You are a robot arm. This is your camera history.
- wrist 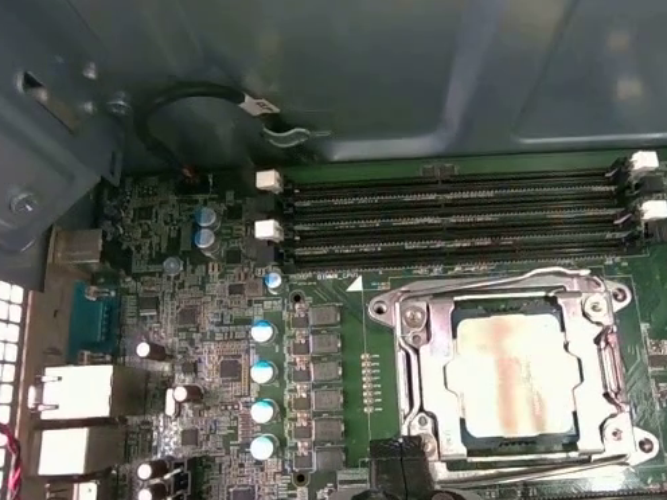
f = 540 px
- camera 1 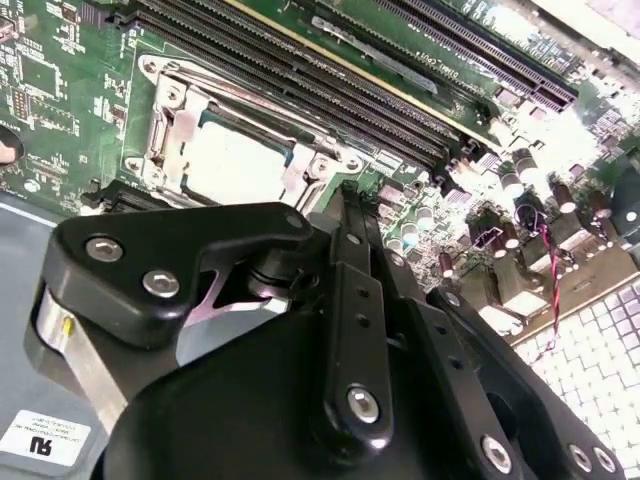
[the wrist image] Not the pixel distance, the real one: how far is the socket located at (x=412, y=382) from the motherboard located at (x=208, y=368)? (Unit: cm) About 7.7cm.
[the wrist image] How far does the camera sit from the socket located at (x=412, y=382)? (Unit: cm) I'd say 19.5cm.
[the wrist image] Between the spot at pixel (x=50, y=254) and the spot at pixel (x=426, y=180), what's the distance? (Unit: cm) Looks like 14.2cm.
